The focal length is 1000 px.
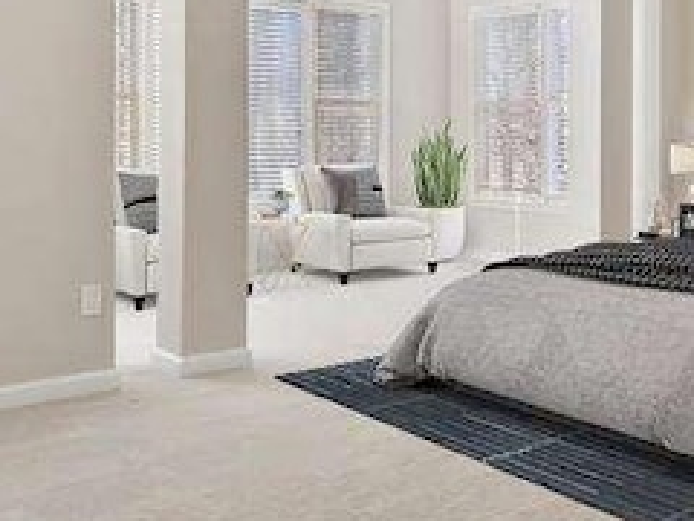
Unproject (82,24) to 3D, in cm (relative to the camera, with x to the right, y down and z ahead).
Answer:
(-110, -102, 448)

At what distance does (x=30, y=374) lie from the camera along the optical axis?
454cm

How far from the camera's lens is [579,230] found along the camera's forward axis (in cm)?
773

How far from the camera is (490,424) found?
3.92 meters

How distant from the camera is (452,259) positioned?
8624mm

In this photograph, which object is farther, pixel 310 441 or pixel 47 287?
pixel 47 287

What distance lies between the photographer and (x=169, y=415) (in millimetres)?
4251

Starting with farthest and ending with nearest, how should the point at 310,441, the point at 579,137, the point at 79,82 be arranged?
1. the point at 579,137
2. the point at 79,82
3. the point at 310,441

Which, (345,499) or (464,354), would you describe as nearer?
(345,499)

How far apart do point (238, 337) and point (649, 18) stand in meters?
3.51

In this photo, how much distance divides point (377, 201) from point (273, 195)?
840mm

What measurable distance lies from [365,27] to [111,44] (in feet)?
14.8

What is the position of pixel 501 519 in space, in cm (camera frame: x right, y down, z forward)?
(46, 75, 296)

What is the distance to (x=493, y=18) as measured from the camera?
8.53 m

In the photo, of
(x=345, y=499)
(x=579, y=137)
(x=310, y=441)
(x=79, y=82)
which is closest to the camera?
(x=345, y=499)

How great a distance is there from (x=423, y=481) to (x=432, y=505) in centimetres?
21

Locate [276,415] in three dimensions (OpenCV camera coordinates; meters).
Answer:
(-0.26, 0.61, 4.18)

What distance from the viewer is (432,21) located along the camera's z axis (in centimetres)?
901

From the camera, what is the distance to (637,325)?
3452 millimetres

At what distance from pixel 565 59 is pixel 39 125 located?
15.3ft

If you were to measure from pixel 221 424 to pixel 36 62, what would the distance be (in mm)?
1682

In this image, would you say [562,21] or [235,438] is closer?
[235,438]

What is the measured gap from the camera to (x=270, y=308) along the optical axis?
22.1 feet
